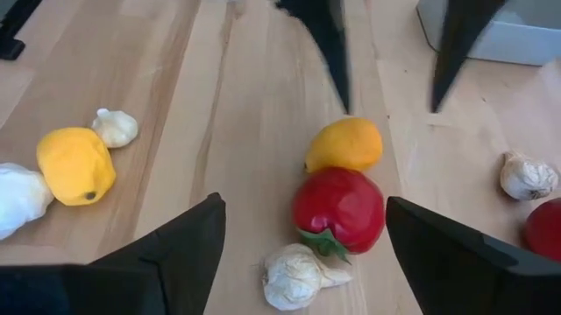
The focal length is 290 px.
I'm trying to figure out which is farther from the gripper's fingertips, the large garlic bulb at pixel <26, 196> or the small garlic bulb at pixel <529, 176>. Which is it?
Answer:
The small garlic bulb.
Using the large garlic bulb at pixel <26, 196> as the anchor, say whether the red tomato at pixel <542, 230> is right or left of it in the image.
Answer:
Right.
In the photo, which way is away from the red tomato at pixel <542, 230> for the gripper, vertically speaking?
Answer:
Up.
